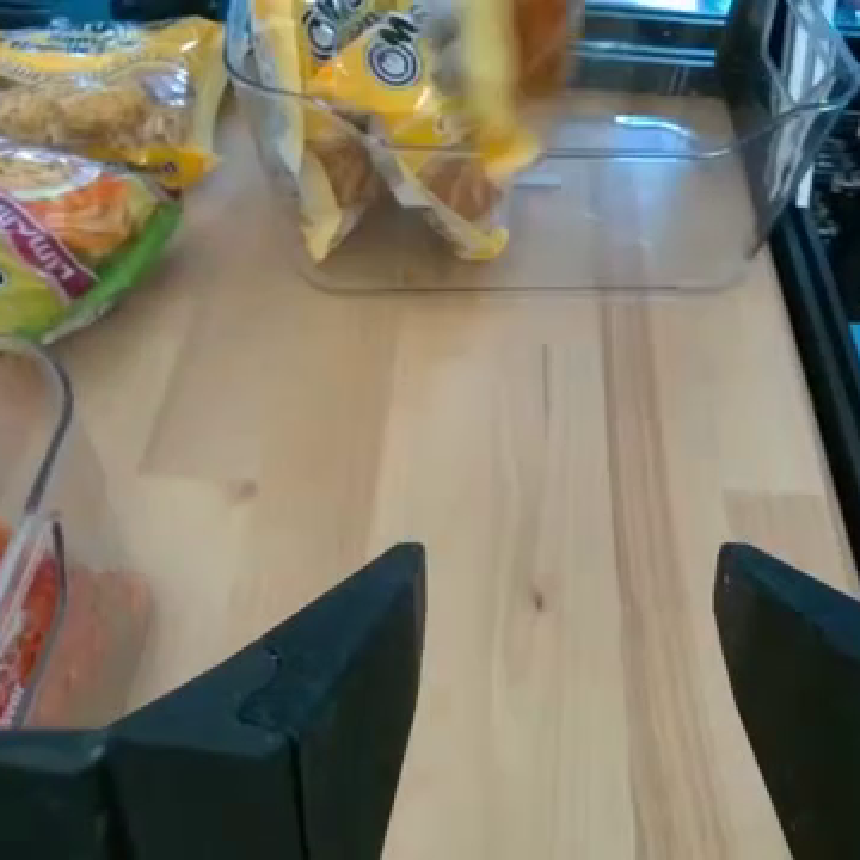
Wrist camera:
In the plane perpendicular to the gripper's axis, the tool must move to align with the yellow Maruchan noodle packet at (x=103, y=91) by 0.210 meters to the left and 0.088 meters up.
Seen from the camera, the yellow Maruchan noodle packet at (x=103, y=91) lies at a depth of 0.387 meters.
